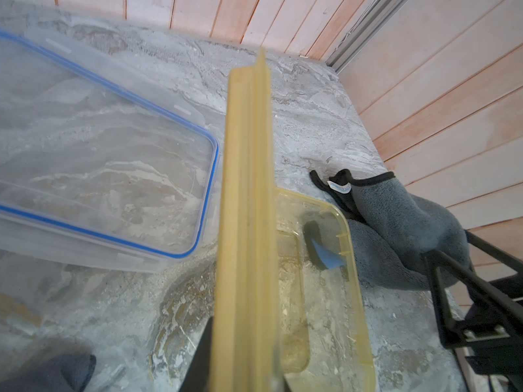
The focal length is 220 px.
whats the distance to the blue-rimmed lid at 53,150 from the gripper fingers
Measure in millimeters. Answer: It measures 207 millimetres.
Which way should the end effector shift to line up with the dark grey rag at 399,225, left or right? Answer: Going by the photo, right.
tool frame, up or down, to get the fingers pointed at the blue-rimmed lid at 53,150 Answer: Go up.
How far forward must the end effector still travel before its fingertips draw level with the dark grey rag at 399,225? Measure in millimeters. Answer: I'd say 161 millimetres.
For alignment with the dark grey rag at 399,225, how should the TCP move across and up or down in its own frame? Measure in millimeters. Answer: Move the gripper 197 millimetres right and 56 millimetres down.
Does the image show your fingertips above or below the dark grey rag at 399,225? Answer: In the image, the fingertips are below the dark grey rag at 399,225.
